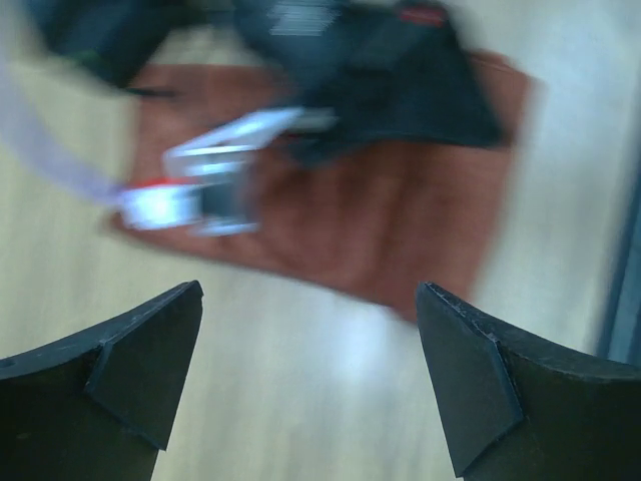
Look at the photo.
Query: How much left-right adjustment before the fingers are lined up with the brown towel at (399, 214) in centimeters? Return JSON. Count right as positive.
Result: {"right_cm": 5.5}
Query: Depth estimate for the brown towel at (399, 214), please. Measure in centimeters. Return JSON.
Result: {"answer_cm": 25.4}
